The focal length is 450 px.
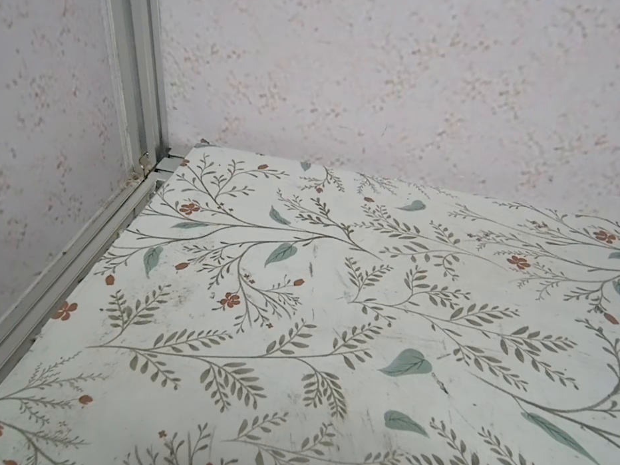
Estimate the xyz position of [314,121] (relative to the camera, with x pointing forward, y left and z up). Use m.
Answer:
(0.460, 0.000, 0.101)

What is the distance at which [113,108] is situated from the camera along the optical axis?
0.412m

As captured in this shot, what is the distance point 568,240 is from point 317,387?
0.875 feet

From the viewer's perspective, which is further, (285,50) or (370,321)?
(285,50)

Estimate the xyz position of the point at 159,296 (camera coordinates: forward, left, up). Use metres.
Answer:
(0.282, 0.100, -0.040)

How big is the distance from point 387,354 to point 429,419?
0.044 metres

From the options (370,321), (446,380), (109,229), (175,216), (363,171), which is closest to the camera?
(446,380)

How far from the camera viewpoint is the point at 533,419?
9.86 inches

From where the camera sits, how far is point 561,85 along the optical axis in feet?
1.340

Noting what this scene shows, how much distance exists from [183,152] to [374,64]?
0.705ft

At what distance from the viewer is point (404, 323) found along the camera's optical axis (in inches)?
11.57

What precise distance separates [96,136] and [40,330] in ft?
0.607

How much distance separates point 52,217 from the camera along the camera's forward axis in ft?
1.139

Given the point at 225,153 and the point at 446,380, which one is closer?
the point at 446,380

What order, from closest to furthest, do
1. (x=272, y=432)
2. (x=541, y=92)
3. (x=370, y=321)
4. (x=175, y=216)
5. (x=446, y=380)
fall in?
1. (x=272, y=432)
2. (x=446, y=380)
3. (x=370, y=321)
4. (x=175, y=216)
5. (x=541, y=92)

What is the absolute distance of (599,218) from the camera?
17.92 inches

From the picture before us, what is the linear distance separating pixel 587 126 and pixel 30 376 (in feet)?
1.507

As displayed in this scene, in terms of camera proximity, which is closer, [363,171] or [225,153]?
[225,153]

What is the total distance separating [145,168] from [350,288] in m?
0.268

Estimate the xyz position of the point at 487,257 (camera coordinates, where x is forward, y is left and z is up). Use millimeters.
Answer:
(363, -134, -20)

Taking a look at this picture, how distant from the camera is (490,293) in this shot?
329 millimetres

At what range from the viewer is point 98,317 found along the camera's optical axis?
0.262 m

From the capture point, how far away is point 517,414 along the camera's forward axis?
0.827ft
